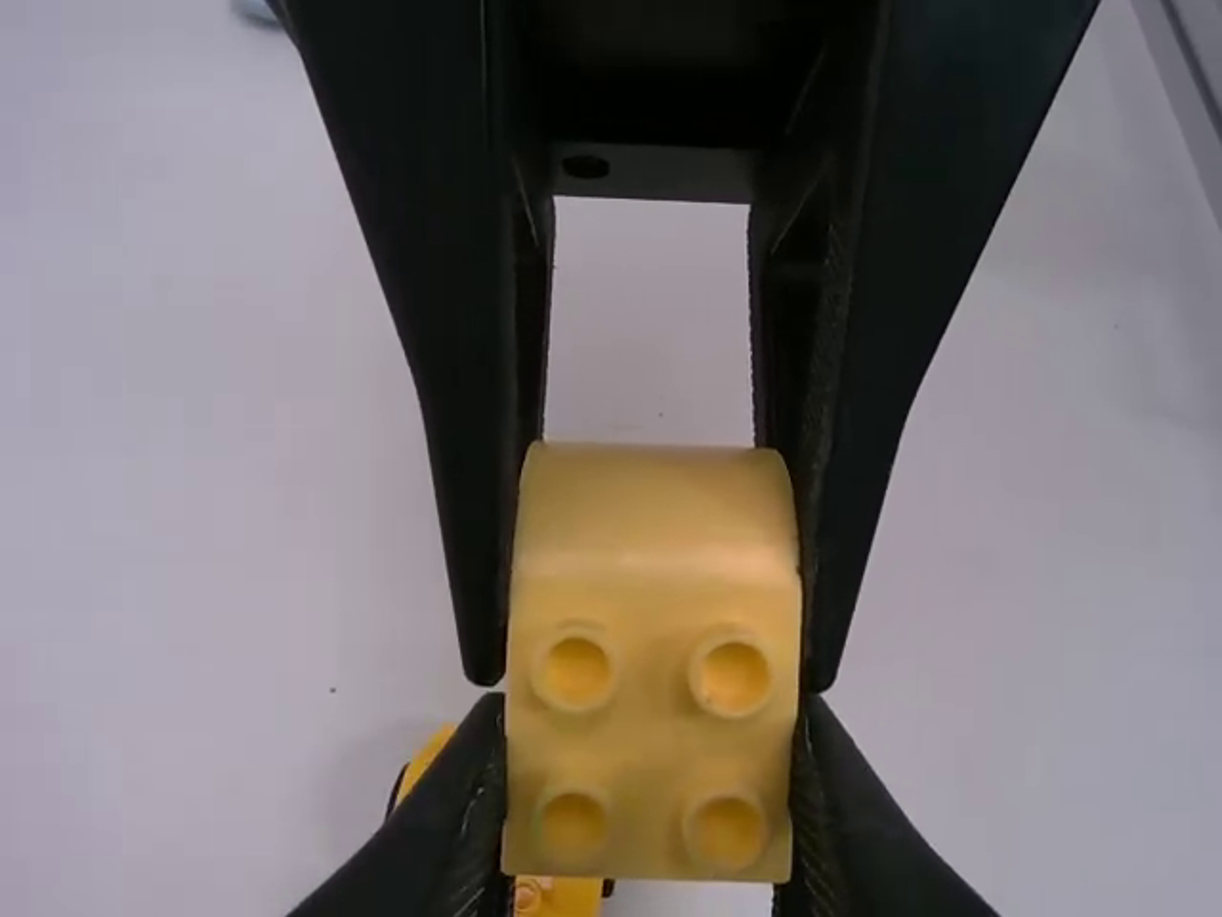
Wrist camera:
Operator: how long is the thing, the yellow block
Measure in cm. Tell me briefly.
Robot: My estimate is 4.9 cm.
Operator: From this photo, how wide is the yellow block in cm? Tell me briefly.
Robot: It's about 3.2 cm across.
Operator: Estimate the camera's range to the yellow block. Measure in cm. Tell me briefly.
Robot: Close to 8.0 cm.
